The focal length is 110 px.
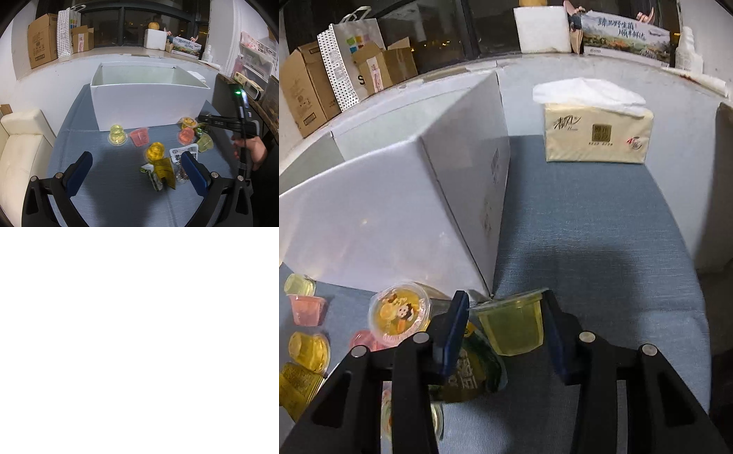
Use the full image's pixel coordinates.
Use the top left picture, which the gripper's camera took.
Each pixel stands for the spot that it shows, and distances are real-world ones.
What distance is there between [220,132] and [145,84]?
0.30 meters

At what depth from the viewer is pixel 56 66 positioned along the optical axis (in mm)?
372

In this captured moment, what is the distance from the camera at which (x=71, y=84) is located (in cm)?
46.3

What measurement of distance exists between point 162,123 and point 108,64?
0.26 m

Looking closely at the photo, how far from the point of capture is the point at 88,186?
15.4 centimetres

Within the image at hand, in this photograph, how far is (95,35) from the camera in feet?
2.25

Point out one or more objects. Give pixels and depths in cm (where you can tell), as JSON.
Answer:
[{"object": "dark wooden shelf", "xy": [264, 118]}, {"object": "open white box", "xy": [148, 103], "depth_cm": 21.9}, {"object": "cream sofa", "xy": [18, 148]}, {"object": "foam box", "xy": [155, 39], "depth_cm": 66.7}]

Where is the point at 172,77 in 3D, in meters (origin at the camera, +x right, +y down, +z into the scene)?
(0.144, -0.179, 0.398)

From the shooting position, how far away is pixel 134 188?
163 mm

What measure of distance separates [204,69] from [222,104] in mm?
484

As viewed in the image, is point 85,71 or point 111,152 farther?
point 85,71

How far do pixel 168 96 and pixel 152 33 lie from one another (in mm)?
757

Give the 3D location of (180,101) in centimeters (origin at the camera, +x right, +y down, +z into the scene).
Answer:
(10.1, -4.5, 23.3)

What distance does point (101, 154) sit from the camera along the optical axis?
0.21 metres

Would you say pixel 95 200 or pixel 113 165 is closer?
pixel 95 200

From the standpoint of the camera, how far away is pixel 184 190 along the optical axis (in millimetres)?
159

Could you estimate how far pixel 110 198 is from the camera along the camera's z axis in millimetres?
144

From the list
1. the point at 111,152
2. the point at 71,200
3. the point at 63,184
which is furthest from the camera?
the point at 111,152
